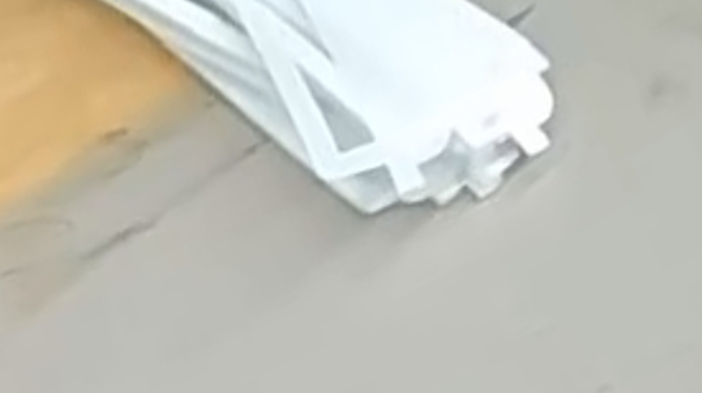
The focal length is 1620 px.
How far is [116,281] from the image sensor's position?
0.492 m

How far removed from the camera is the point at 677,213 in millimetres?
487

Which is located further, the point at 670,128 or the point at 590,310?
the point at 670,128

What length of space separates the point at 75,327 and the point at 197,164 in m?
0.074

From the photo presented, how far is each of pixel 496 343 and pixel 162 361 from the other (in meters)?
0.096

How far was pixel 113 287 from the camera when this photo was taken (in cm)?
49.1

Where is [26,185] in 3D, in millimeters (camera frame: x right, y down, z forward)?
(-106, -4, 529)

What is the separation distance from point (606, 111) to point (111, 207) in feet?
0.529

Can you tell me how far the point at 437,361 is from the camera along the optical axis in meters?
0.455

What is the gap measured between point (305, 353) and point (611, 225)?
0.101 metres

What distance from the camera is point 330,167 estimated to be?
1.593ft

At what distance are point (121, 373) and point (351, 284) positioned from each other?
73mm

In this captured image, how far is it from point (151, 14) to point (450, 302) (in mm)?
159

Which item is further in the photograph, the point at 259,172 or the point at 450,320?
the point at 259,172

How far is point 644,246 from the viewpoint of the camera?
47.8 centimetres

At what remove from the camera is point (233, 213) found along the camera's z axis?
1.663 ft

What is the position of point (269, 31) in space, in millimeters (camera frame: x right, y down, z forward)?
(-26, -53, 518)

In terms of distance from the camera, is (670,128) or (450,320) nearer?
(450,320)

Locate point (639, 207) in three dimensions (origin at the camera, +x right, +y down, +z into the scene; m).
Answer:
(0.087, 0.003, 0.491)

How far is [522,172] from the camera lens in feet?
1.665

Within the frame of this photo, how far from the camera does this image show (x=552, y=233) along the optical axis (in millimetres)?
488
